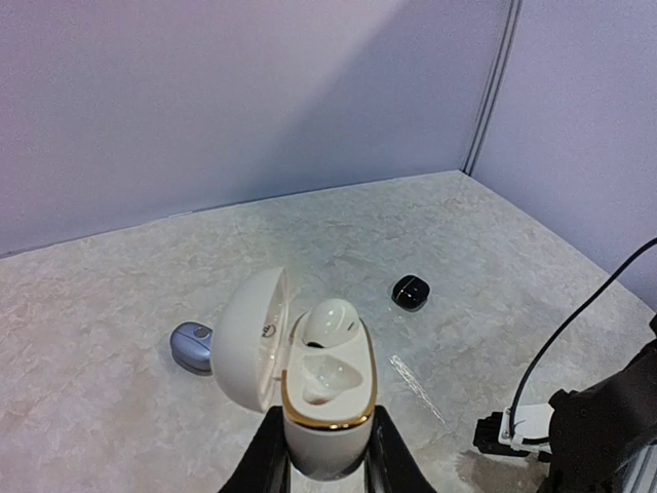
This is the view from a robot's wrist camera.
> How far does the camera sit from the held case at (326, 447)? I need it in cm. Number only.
6.9
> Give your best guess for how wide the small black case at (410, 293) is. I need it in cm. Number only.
4.9
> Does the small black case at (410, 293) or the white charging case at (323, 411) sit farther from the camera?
small black case
